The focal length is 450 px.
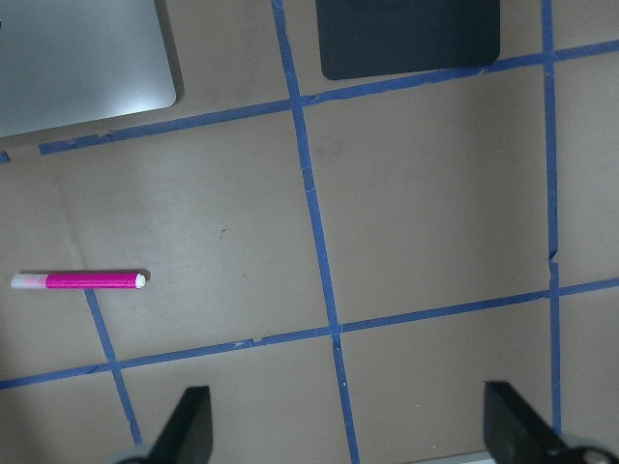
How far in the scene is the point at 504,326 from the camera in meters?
0.491

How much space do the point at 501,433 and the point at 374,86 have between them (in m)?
0.348

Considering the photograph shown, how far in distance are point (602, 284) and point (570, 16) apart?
0.274 meters

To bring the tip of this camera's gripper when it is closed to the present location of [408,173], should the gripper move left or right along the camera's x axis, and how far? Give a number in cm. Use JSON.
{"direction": "right", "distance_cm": 8.4}

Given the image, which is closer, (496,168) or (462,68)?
(462,68)

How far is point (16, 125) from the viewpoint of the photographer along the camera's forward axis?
41.5 cm

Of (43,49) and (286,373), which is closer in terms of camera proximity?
(43,49)

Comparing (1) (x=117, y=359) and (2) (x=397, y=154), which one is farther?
(1) (x=117, y=359)

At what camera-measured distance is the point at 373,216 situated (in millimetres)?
455

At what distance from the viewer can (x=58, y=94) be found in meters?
0.408

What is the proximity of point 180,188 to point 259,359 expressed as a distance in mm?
205

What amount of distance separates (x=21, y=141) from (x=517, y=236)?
0.499m

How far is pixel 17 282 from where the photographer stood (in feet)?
1.503

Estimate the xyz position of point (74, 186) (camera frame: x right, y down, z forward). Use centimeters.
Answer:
(-23.2, -4.5, 44.1)

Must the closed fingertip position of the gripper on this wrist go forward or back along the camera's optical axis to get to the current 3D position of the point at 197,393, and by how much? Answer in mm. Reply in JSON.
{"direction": "back", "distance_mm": 22}

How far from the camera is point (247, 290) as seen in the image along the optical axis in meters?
0.475

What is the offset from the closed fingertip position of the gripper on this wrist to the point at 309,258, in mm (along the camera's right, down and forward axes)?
(-13, -30, 306)

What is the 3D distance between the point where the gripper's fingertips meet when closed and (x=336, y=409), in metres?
0.386

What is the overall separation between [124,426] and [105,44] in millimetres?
411

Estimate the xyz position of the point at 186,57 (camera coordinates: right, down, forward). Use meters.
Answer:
(-0.114, -0.159, 0.410)

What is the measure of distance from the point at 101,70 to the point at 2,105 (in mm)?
99

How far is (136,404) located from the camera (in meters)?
0.511

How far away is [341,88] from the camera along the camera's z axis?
42.0cm

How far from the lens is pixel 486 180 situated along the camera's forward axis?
447mm

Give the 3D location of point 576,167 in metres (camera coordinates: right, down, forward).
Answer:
(0.263, -0.064, 0.445)
